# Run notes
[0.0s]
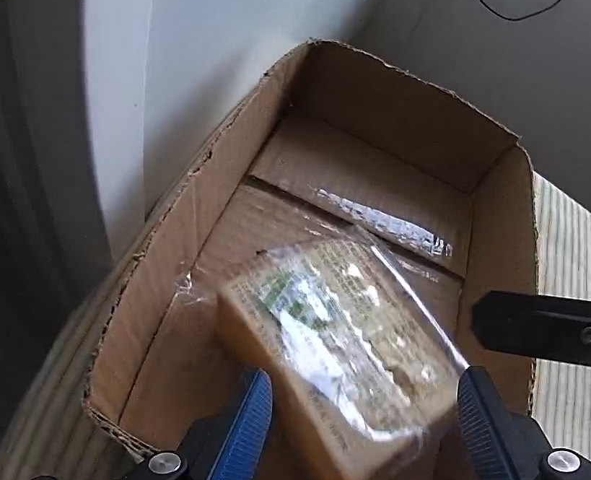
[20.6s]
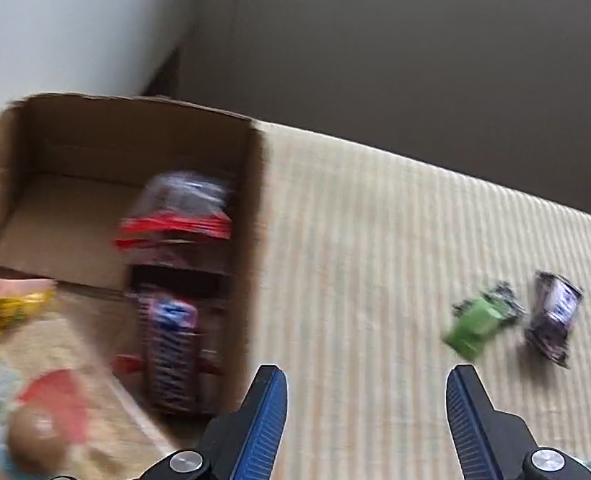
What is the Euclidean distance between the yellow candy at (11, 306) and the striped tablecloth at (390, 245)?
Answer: roughly 9 in
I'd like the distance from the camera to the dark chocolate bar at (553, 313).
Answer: roughly 10 in
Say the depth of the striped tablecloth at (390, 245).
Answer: roughly 11 in
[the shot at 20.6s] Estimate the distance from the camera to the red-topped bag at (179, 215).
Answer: roughly 8 in
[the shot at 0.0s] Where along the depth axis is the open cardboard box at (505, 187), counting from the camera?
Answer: roughly 11 in
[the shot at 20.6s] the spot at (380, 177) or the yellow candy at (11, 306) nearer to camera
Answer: the yellow candy at (11, 306)
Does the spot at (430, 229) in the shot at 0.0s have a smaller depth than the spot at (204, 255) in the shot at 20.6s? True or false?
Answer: false
